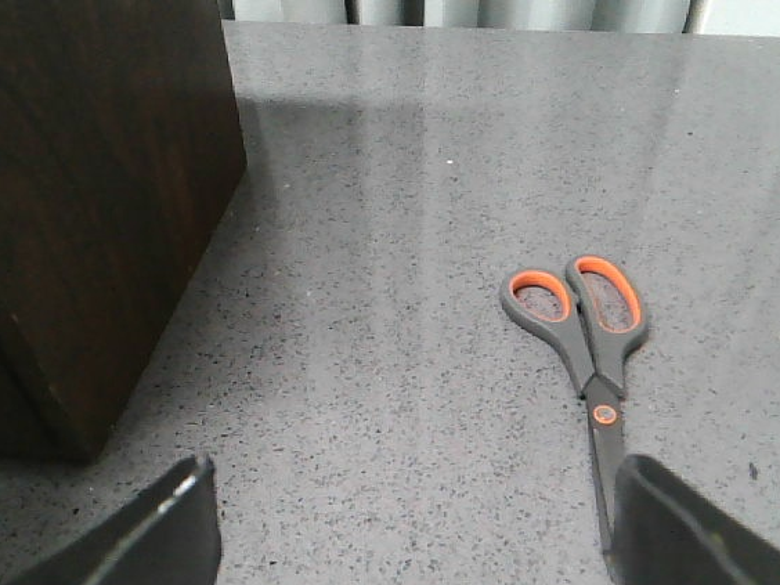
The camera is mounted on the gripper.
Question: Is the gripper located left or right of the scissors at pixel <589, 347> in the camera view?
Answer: left

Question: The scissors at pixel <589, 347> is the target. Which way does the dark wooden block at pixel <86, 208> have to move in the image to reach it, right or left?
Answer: right

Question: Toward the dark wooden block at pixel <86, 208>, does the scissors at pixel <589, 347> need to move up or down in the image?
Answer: up

